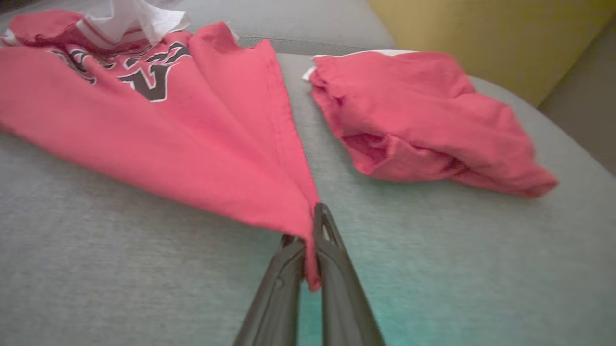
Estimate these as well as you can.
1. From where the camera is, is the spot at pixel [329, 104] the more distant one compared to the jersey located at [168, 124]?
yes
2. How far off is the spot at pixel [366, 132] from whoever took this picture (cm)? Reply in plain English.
The spot at pixel [366, 132] lies at roughly 14.8cm from the camera.
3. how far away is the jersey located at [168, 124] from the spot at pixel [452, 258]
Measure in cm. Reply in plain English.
The jersey located at [168, 124] lies at a distance from the spot at pixel [452, 258] of about 18.3cm.
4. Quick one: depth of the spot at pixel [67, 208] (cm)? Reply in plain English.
The depth of the spot at pixel [67, 208] is 12.8cm.
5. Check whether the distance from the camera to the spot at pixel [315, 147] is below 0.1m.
no
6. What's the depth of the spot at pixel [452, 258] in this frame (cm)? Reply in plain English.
In camera coordinates, the spot at pixel [452, 258] has a depth of 13.0cm.
